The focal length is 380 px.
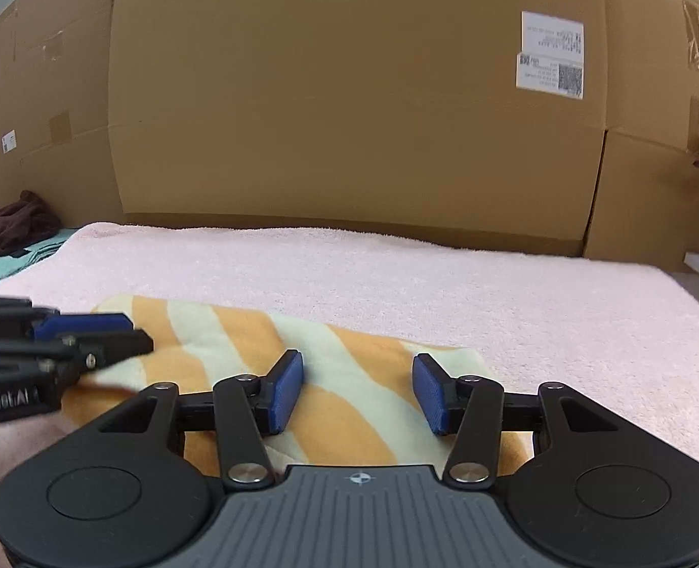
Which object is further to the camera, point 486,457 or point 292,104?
point 292,104

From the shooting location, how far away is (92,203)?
574 mm

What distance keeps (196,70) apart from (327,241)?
29.7 cm

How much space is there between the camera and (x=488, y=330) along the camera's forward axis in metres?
0.257

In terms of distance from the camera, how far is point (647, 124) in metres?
0.319

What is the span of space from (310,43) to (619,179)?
1.328ft

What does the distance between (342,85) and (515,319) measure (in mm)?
313

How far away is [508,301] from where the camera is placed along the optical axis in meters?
0.294

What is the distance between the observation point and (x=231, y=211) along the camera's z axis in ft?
1.644

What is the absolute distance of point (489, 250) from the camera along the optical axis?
0.446 metres

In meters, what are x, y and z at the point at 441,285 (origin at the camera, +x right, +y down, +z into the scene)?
(0.082, 0.001, 0.329)

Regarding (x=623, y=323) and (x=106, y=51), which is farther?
(x=106, y=51)

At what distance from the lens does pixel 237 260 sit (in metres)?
0.387

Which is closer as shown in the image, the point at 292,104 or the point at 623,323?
the point at 623,323

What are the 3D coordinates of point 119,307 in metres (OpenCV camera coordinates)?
(-0.128, 0.014, 0.182)

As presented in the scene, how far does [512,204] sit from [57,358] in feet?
1.463

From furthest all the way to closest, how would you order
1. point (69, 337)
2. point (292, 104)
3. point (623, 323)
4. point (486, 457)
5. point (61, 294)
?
point (292, 104)
point (61, 294)
point (623, 323)
point (69, 337)
point (486, 457)

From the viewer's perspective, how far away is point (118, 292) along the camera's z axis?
1.062 ft

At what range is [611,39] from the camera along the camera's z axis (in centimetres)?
28.6

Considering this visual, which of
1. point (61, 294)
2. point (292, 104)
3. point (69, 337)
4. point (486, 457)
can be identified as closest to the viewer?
point (486, 457)

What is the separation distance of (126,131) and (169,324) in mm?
476

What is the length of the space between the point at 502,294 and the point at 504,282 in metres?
0.027

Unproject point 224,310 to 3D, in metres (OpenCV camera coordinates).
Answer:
(-0.059, 0.013, 0.173)
